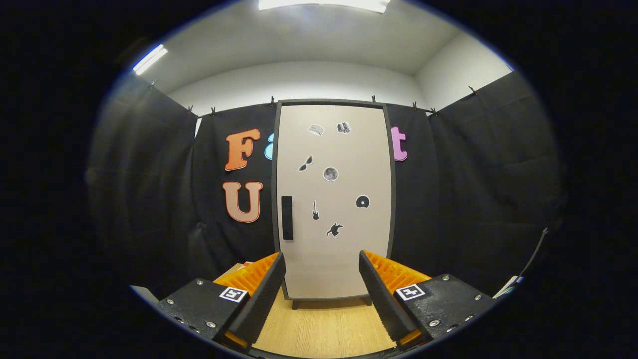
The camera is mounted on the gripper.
By my estimate, the shoe cabinet @ (x=333, y=199) is 44.0 centimetres from the camera.
Of the spot at (x=344, y=122) and the spot at (x=437, y=158), the one with the larger depth is the spot at (x=437, y=158).
The distance between the lens and the spot at (x=327, y=260) is 43.7 centimetres.
The straight-line distance between the spot at (x=344, y=122) and the shoe cabinet @ (x=333, y=199) is 25.7 centimetres.
The camera is separated from the spot at (x=357, y=199) by 44.3 centimetres.
